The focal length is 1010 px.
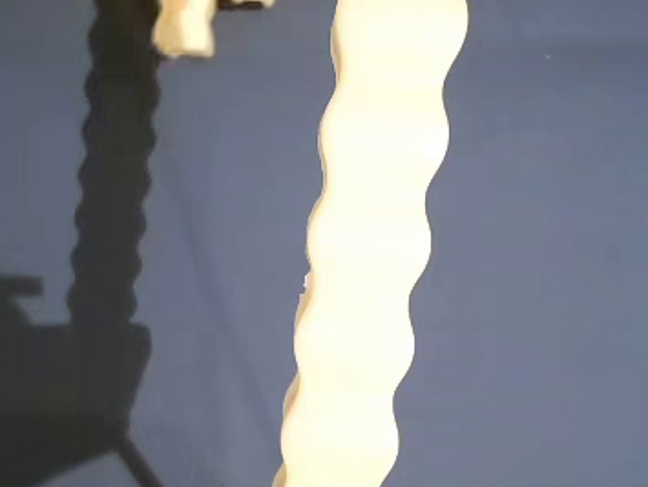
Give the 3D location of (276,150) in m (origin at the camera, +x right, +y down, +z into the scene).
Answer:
(-0.010, -0.020, 0.212)

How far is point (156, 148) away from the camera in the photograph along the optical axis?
0.700 ft

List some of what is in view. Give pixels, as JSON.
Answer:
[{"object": "yellow plastic fry", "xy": [351, 321]}]

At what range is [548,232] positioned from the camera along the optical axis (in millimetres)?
212

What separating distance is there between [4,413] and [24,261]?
36mm

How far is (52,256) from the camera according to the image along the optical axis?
217 millimetres

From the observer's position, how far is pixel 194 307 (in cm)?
21.7

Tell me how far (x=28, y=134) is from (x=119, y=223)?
30 millimetres

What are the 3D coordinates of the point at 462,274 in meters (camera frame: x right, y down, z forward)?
(0.030, 0.007, 0.214)

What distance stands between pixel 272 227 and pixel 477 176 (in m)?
0.04

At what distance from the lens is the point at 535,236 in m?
0.21

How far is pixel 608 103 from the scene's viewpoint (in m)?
0.21

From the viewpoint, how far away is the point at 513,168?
21.1cm

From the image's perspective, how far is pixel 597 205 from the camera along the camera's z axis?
21.1cm

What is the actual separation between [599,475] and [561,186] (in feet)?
0.22
